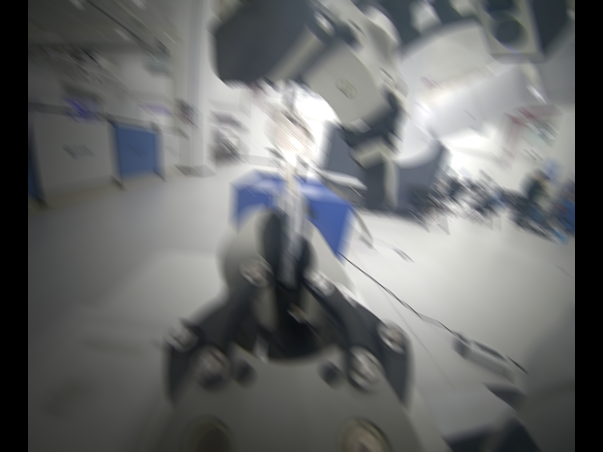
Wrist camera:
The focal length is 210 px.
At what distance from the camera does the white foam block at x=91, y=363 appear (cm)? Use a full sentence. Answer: The camera sees the white foam block at x=91, y=363 at a depth of 25.2 centimetres.
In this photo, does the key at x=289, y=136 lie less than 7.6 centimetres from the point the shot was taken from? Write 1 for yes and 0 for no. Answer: 0
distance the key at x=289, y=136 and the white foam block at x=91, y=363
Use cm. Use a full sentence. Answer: Measured point to point, the key at x=289, y=136 and the white foam block at x=91, y=363 are 38.1 centimetres apart.
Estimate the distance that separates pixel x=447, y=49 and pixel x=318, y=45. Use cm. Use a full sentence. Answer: Between pixel x=447, y=49 and pixel x=318, y=45, the distance is 621.8 centimetres.
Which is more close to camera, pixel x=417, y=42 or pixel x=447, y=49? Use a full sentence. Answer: Of pixel x=417, y=42 and pixel x=447, y=49, the camera is closer to pixel x=417, y=42.
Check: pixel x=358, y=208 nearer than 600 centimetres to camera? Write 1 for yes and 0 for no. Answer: 1
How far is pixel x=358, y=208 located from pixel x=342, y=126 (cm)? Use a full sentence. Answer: Between pixel x=358, y=208 and pixel x=342, y=126, the distance is 461.1 centimetres.
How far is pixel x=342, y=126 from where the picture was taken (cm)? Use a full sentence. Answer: The image puts pixel x=342, y=126 at a depth of 16.5 centimetres.
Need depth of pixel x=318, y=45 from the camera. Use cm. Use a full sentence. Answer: Along the camera's viewing axis, pixel x=318, y=45 is 11.4 centimetres out.
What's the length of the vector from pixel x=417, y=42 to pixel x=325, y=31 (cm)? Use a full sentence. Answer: Taking depth into account, pixel x=417, y=42 and pixel x=325, y=31 are 10.2 centimetres apart.
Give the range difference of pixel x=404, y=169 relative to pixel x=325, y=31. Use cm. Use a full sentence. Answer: Pixel x=404, y=169 sits deeper in the scene than pixel x=325, y=31, by 403.6 centimetres.
